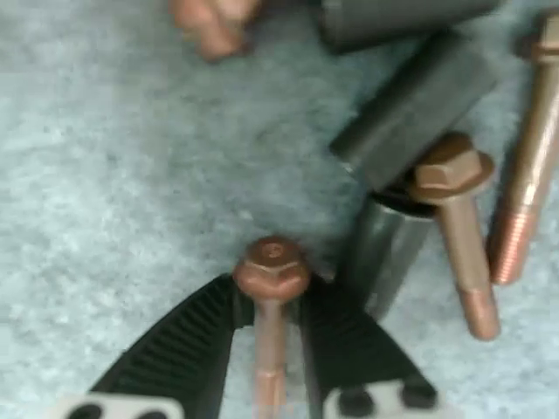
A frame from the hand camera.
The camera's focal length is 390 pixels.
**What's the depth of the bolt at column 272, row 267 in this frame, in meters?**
About 0.103 meters from the camera.

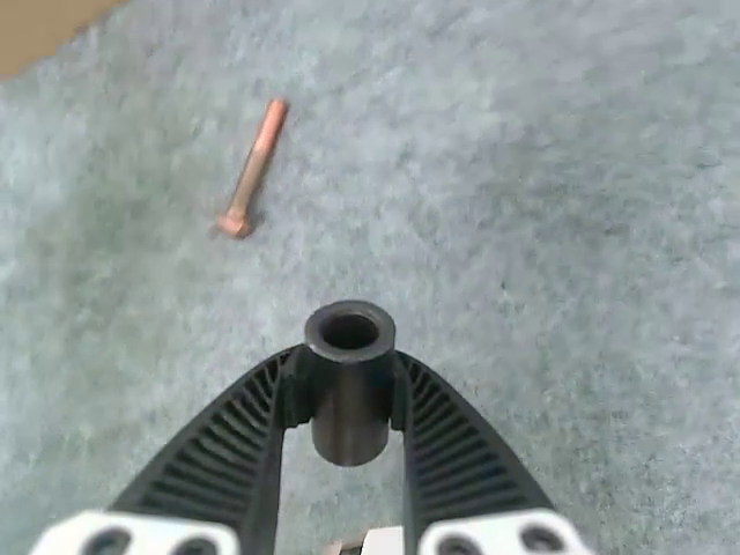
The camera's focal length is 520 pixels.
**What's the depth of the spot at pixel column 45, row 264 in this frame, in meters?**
About 0.279 meters from the camera.

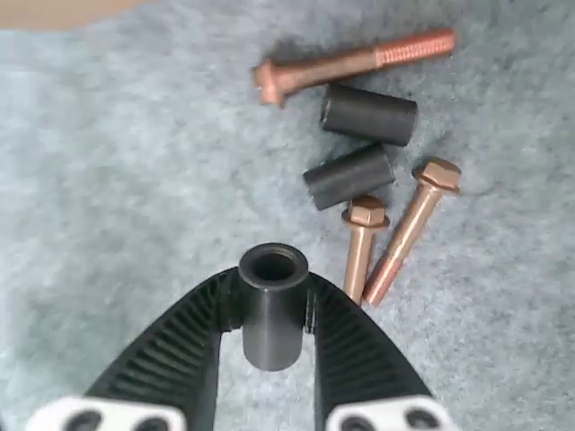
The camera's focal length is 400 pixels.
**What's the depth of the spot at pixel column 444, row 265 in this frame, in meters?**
About 0.193 meters from the camera.

